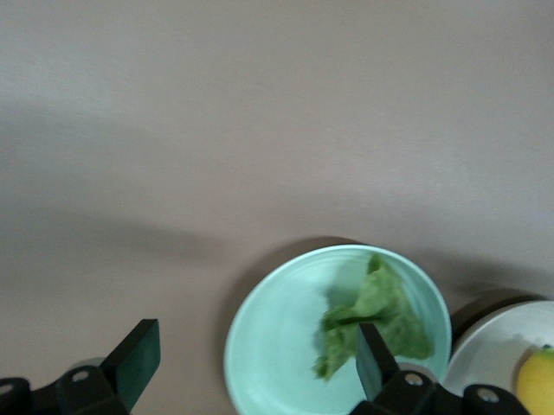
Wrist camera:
**need to line the fingers up with the lemon @ x=536, y=380, which way, left or right?**
Hmm, right.

**What two moves in the plane normal to the approach direction would put the TCP in line with the mint green plate @ x=269, y=347? Measure in cm.**
I'd say 0.1 centimetres right and 6.6 centimetres down.

**Tell me whether the jaws would still fall short of the lemon @ x=536, y=380 once pushed 7 centimetres along their axis.**
yes

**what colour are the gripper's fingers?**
they're black.

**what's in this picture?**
a mint green plate with a lettuce leaf on it and a white dish with a yellow lemon sit on a plain greyish surface, with two black gripper fingers at the bottom of the view.

**The lettuce @ x=372, y=316 sits on which side of the fingers, left or right?**
Looks like right.

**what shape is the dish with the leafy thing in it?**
it's round.

